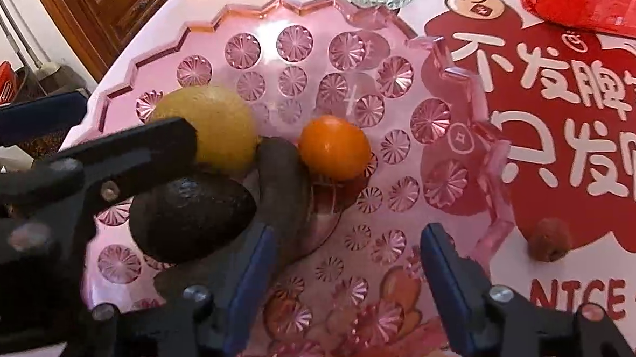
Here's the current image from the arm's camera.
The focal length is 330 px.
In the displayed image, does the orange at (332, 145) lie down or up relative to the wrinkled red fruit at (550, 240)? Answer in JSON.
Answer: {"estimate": "up"}
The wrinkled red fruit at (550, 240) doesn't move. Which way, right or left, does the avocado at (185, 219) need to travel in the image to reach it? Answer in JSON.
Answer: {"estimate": "right"}
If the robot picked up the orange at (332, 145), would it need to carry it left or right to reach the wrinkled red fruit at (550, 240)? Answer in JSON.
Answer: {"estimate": "right"}
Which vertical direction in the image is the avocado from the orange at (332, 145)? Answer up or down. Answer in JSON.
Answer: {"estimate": "down"}
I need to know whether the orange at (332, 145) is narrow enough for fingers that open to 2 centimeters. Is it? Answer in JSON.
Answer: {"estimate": false}
